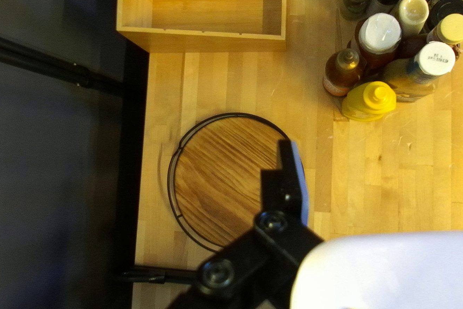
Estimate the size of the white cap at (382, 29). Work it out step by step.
True size ≈ 5.8 cm
Opposite edges: (367, 49), (394, 16)
Size in the image = √((394 - 367)² + (49 - 16)²) = 43 px
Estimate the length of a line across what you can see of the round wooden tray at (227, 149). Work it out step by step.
True size ≈ 24.1 cm
Opposite edges: (192, 239), (245, 113)
Size in the image = √((245 - 192)² + (239 - 113)²) = 137 px
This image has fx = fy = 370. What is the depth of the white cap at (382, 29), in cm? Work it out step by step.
Distance from the camera = focal length × true size / size in the image = 370 × 5.8 / 43 = 49.9 cm
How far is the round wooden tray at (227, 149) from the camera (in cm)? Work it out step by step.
Distance from the camera = focal length × true size / size in the image = 370 × 24.1 / 137 = 65.1 cm
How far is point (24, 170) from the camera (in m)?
0.618
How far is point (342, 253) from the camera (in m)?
0.077
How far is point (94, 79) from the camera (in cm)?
79.7
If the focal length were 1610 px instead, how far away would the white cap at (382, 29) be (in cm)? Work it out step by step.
Distance from the camera = focal length × true size / size in the image = 1610 × 5.8 / 43 = 217.2 cm
